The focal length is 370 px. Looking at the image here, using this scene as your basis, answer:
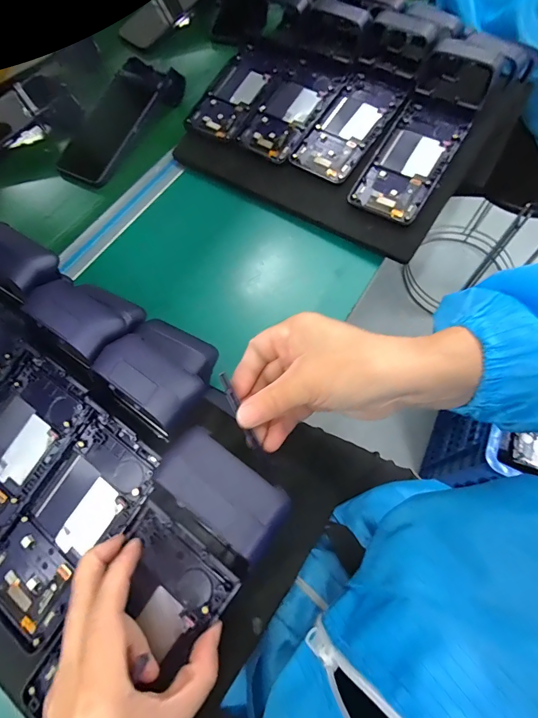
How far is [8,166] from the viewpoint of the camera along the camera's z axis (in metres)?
0.58

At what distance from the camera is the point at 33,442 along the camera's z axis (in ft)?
0.99

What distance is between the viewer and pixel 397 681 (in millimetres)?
148

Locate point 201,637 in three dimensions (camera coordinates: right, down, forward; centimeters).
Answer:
(-4.2, 17.3, 23.2)

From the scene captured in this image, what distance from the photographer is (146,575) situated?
0.833 ft

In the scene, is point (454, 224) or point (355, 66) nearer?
point (355, 66)

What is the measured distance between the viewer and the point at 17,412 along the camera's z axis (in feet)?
1.03

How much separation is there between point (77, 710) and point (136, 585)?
0.08 metres

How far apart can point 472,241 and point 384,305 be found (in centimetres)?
42.1

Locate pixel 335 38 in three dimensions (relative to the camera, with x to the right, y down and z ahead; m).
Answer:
(0.097, -0.468, 0.546)

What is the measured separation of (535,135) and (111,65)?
2.515 ft

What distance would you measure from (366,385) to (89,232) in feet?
1.41

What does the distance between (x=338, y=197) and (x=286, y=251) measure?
88mm

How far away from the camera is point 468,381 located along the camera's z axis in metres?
0.22

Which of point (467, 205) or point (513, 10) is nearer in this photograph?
point (513, 10)

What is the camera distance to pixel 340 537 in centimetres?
35.2

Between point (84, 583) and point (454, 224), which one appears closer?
point (84, 583)

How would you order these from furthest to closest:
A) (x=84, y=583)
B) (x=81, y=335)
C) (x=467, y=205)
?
(x=467, y=205), (x=81, y=335), (x=84, y=583)

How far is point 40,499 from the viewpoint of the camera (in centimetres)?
29.0

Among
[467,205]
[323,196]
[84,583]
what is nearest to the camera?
[84,583]

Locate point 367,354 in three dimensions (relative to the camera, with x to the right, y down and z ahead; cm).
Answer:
(5.7, -0.3, 21.6)

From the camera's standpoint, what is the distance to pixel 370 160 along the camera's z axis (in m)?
0.45

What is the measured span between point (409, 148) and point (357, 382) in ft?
1.22
